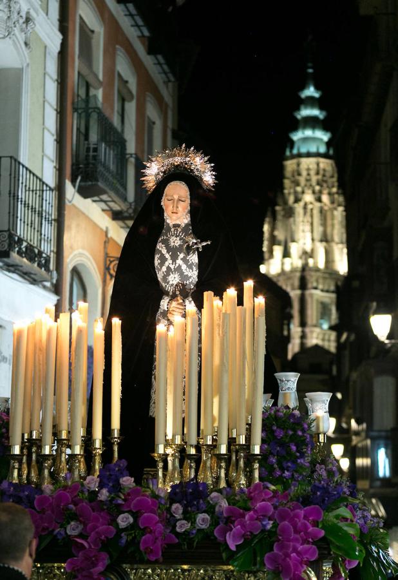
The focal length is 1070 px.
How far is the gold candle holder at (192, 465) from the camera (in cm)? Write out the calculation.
Edges: (193, 446), (188, 481)
Actual size: about 14.3 cm
Size in pixels = sqrt((193 - 188)^2 + (481 - 446)^2) = 35 px
Depth = focal length * actual size / size in pixels = 1070 * 14.3 / 35 = 437.2 cm
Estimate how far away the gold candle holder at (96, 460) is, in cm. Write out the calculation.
Edges: (98, 439), (96, 476)
Actual size: about 15.6 cm
Size in pixels = sqrt((98 - 96)^2 + (476 - 439)^2) = 37 px
Depth = focal length * actual size / size in pixels = 1070 * 15.6 / 37 = 451.1 cm
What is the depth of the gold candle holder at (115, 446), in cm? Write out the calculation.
Edges: (115, 428), (115, 462)
Actual size: about 14.0 cm
Size in pixels = 462 - 428 = 34 px
Depth = focal length * actual size / size in pixels = 1070 * 14.0 / 34 = 440.6 cm
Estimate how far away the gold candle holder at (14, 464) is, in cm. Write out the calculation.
Edges: (16, 445), (13, 483)
Actual size: about 15.7 cm
Size in pixels = sqrt((16 - 13)^2 + (483 - 445)^2) = 38 px
Depth = focal length * actual size / size in pixels = 1070 * 15.7 / 38 = 442.1 cm
